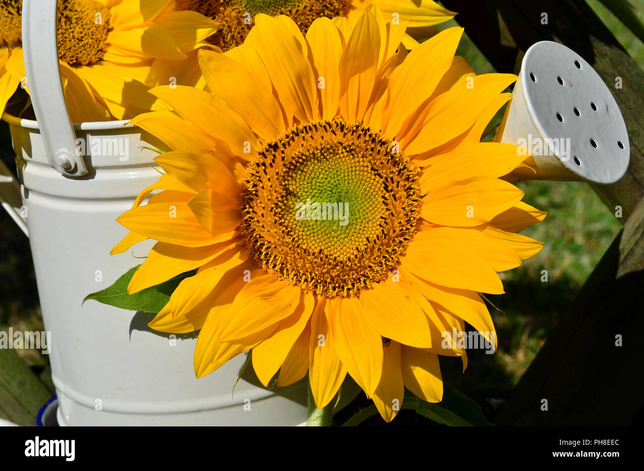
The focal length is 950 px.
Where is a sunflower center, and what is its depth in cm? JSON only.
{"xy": [330, 206], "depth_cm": 49.1}
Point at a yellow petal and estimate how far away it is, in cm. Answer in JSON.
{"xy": [173, 262], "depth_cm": 46.6}
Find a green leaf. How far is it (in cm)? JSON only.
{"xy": [140, 297], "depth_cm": 49.9}
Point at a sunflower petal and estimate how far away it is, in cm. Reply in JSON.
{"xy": [324, 359], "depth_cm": 46.3}
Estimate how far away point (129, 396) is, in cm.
56.2
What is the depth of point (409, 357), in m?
0.480
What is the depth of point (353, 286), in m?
0.486
